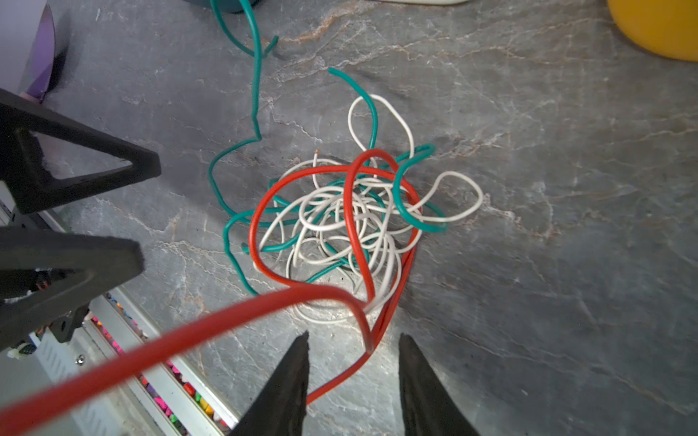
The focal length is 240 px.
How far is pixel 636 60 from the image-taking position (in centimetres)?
11.6

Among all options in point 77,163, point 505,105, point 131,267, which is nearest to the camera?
point 131,267

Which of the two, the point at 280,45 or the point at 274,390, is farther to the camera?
the point at 280,45

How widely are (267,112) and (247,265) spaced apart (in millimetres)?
112

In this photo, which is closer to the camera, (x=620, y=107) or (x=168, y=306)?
(x=620, y=107)

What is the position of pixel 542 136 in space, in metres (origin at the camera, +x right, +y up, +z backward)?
(0.098, 0.035, -0.127)

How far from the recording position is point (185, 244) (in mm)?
212

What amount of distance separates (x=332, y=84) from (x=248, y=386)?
8.34 inches

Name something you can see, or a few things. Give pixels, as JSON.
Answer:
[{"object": "red cable", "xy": [349, 226]}]

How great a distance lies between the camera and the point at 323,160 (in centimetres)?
16.2

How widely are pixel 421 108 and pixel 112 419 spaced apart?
14.17 inches

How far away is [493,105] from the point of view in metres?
0.136

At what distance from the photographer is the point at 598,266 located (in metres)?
0.114

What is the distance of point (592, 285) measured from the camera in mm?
114

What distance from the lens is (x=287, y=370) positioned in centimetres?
7.7

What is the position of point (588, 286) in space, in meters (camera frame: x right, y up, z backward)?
(0.111, -0.034, -0.115)

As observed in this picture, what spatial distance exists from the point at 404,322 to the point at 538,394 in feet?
0.224

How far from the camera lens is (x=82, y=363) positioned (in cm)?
24.6
